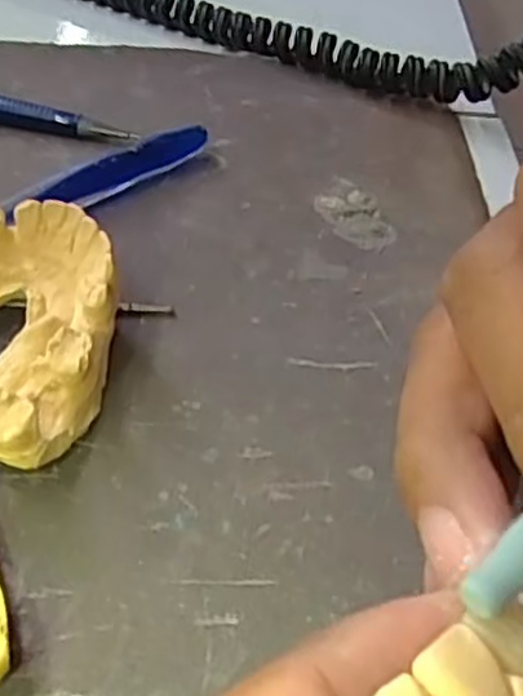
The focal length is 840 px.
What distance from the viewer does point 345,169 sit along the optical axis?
0.263 m

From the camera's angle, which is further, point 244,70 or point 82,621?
point 244,70

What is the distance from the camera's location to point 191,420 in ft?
0.637

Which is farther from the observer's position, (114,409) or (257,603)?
(114,409)

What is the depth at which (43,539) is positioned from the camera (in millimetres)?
172

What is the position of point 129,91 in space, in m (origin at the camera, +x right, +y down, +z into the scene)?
(-0.046, -0.090, 0.286)

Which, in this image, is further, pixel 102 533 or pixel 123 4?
pixel 123 4

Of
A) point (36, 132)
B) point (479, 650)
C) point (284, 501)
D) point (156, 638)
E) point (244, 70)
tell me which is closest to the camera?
point (479, 650)

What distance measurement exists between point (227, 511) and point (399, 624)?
83 millimetres

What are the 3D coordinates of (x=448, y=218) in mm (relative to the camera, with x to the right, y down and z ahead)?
(55, -38, 250)

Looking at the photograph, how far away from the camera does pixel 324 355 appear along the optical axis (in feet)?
0.690

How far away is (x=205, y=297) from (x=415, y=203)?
7.5cm

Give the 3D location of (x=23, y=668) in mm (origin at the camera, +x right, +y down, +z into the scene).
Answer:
(-42, 57, 154)

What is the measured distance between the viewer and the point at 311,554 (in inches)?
6.89

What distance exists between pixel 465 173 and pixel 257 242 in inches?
3.06

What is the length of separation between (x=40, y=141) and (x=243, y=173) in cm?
6.6

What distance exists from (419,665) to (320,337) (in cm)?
12.4

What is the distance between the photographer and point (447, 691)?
0.312 ft

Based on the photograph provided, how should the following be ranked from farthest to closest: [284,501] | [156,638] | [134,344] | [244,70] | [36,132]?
[244,70], [36,132], [134,344], [284,501], [156,638]

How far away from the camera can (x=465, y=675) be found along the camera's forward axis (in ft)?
0.314

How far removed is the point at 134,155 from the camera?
24.3cm

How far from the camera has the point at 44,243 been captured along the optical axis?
0.665ft
